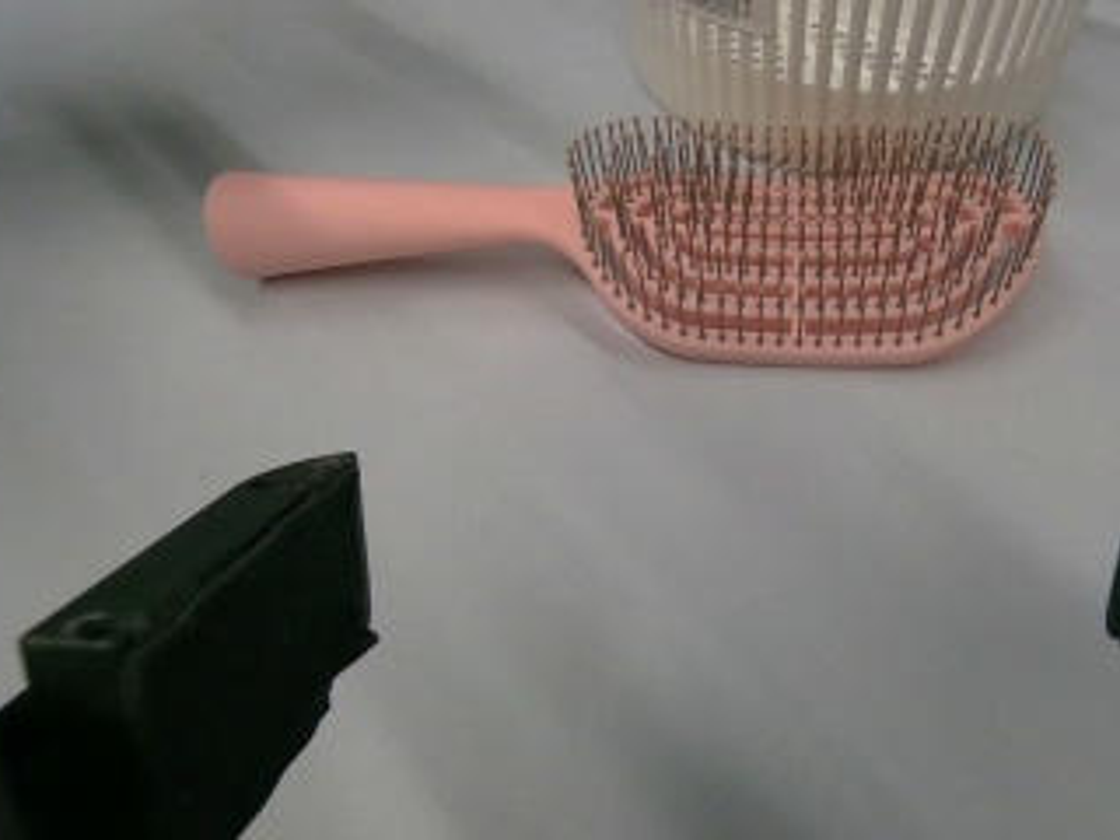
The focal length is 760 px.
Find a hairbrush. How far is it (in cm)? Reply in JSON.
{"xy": [792, 246], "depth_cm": 19.6}
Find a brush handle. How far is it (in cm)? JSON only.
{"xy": [292, 222], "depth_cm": 20.8}
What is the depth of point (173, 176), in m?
0.271
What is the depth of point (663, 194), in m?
0.210
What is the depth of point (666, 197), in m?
0.209
